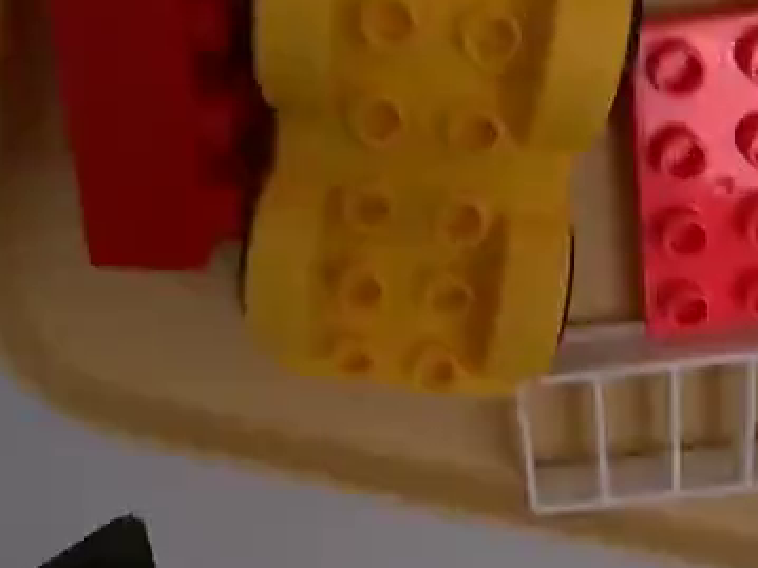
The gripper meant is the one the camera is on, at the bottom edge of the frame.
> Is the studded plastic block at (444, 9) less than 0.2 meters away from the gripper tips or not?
yes
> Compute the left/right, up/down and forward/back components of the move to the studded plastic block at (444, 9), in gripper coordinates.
0.005 meters left, 0.052 meters up and 0.061 meters forward
